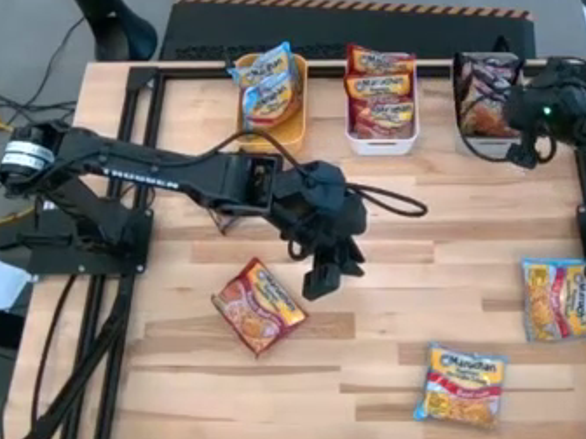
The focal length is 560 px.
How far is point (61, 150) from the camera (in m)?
0.64
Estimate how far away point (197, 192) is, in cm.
67.3
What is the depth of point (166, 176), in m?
0.67
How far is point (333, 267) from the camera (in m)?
0.73
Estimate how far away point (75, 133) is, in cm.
64.7
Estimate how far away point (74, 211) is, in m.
0.81
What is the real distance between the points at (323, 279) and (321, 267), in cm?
2.1
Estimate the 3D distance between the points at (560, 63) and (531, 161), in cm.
16.1
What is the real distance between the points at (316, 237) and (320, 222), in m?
0.03
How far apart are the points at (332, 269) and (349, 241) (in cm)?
10.2
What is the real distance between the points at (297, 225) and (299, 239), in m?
0.03
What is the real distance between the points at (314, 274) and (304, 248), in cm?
5.9
